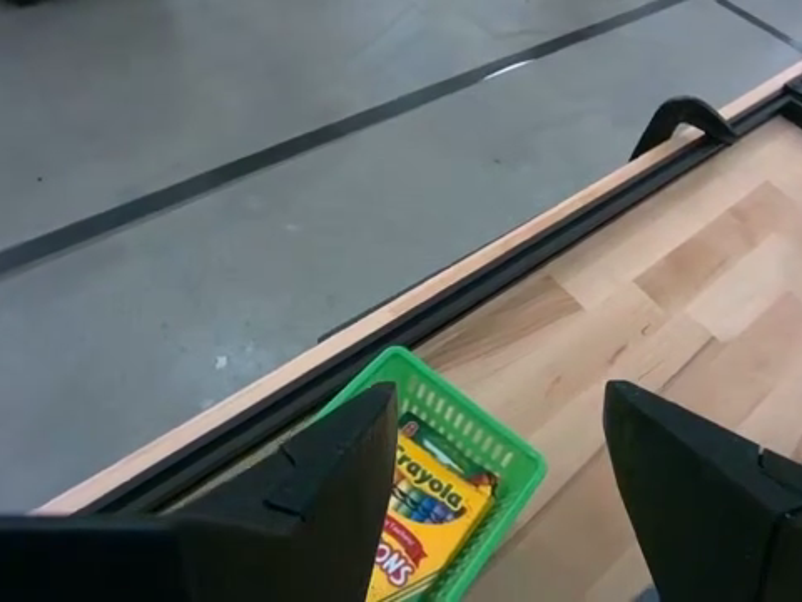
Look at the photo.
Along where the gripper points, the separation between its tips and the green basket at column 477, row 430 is 6.6 inches.
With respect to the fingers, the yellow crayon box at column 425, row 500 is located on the left.
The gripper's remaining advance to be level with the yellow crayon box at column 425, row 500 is 5.6 inches.
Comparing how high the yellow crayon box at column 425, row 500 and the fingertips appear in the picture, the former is lower.
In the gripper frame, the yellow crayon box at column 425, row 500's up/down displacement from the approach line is 5.7 inches down.
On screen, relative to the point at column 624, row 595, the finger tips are higher.
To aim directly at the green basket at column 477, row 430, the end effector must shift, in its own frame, down.
